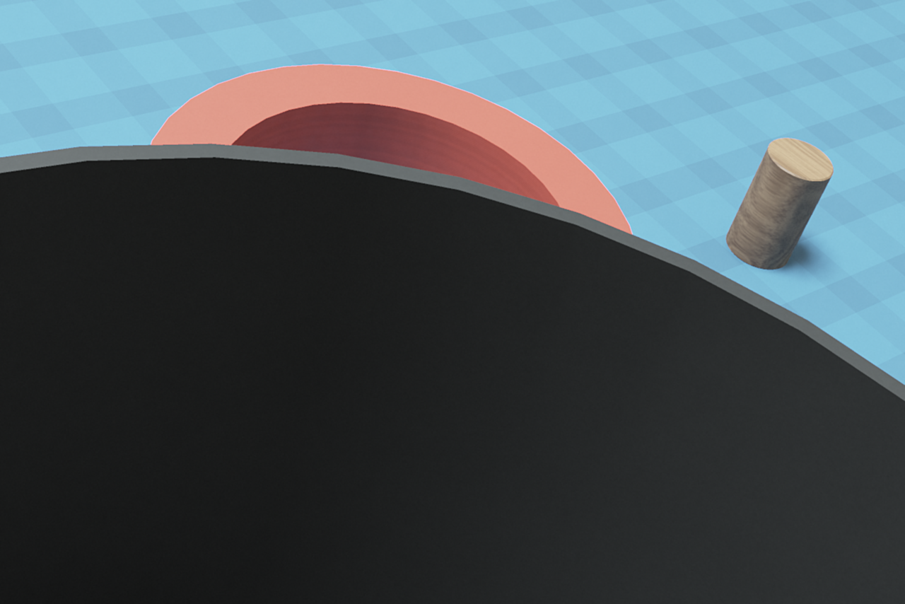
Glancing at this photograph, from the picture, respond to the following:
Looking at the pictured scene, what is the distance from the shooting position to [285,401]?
0.23 meters

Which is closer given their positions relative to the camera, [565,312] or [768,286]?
[565,312]

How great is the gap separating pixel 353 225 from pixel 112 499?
64 millimetres

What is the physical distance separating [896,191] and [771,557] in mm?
265

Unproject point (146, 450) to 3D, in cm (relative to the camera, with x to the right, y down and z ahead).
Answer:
(-4.8, 2.3, 23.2)

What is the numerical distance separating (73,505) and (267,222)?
0.06 m

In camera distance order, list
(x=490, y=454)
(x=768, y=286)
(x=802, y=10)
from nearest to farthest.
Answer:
(x=490, y=454) → (x=768, y=286) → (x=802, y=10)

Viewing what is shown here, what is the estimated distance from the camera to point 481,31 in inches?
18.48

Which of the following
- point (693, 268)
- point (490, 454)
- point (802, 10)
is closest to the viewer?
point (693, 268)

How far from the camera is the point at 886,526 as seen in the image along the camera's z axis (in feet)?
0.67

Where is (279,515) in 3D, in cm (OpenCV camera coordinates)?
(-2.9, 3.5, 24.9)

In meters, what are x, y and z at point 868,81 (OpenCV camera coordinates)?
(0.141, -0.075, 0.508)

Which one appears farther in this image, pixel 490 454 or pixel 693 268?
pixel 490 454

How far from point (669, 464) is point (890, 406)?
0.04 meters

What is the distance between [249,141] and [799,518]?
0.517 feet

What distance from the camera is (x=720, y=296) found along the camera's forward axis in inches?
8.10

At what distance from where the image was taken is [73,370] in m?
0.22

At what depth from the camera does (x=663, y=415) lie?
0.22 m

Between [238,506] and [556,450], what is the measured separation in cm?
5.4

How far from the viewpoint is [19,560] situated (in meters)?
0.24

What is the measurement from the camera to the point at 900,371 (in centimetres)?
39.3

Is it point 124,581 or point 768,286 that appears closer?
point 124,581

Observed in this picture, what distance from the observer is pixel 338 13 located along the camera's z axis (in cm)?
45.6
